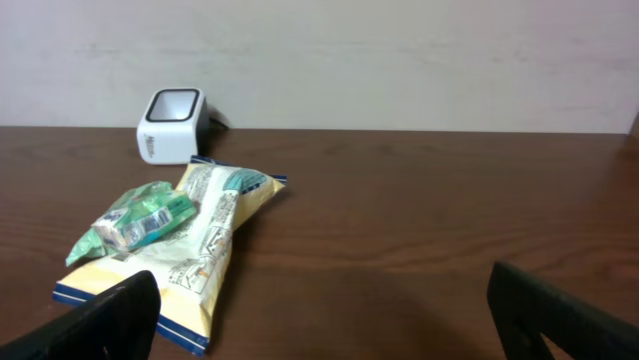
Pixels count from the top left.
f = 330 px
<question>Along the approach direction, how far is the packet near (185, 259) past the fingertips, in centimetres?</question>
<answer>About 14.5 cm, forward only.</answer>
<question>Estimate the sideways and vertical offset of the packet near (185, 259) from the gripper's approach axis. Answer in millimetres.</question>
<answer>Move 111 mm to the left and 102 mm down.</answer>
